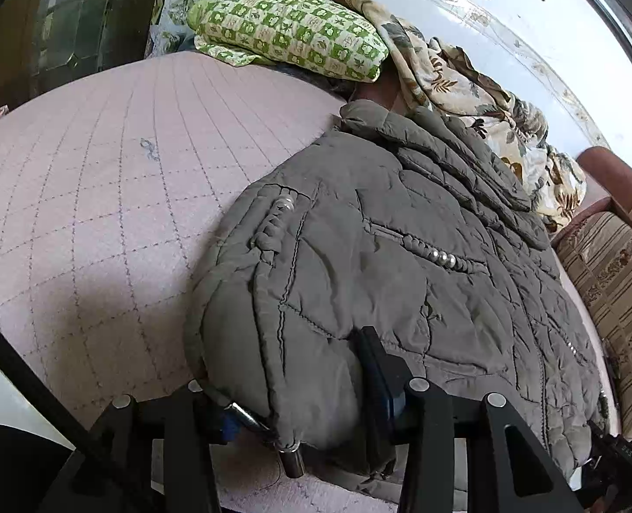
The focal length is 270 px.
Seen from the camera, the surface at (x=210, y=183) lies at a depth of 0.19 m.
The range from the camera to the surface at (x=142, y=127) is 0.21 m.
From the lens, the pink quilted bed cover at (x=92, y=190) is about 0.14 m away.
Relative to the camera, the floral blanket at (x=463, y=86) sits at a depth of 0.56 m.
Looking at the metal-tipped drawstring at (x=292, y=460) and the grey-green quilted jacket at (x=398, y=256), the one further back is the grey-green quilted jacket.
Comparing how far the surface at (x=94, y=322) and the surface at (x=155, y=92) are from the camera, the farther is the surface at (x=155, y=92).
A string stretched from the grey-green quilted jacket at (x=398, y=256) to the surface at (x=210, y=183) would measure 0.14 m.
The straight-line distance between the pink quilted bed cover at (x=92, y=190) and the floral blanket at (x=463, y=86) is 0.84 m.
